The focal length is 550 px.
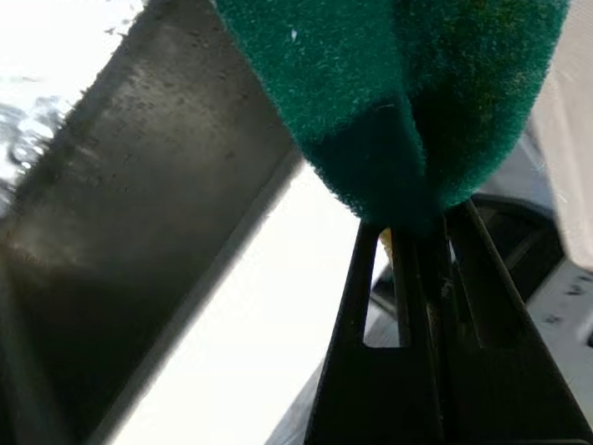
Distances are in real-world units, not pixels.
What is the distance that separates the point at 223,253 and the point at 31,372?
0.146 meters

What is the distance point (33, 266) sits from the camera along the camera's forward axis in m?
0.384

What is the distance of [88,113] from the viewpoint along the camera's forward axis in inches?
15.99

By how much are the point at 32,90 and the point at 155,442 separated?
0.825ft

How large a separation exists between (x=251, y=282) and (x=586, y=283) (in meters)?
0.274

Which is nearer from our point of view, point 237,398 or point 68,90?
point 237,398

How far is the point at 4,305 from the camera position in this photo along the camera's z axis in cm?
37.1

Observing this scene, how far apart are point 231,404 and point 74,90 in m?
0.247

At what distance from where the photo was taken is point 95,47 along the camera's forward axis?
39.8 cm

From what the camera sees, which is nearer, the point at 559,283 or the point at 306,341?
the point at 306,341

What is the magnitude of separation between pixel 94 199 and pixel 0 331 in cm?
9.5

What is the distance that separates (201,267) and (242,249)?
23 mm

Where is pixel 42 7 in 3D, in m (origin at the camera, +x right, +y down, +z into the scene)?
(-0.165, -0.141, 0.377)

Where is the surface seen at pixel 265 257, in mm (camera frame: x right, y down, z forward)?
(-14, 17, 269)

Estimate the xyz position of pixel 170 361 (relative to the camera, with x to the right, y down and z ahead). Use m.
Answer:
(-0.058, 0.065, 0.267)

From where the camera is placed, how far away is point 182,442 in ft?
0.965

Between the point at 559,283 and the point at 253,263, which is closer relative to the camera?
the point at 253,263

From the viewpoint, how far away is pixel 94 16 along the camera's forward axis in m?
0.391

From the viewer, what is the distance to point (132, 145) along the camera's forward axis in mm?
384

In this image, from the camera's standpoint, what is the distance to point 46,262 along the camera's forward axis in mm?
380

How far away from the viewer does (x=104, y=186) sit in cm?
38.1
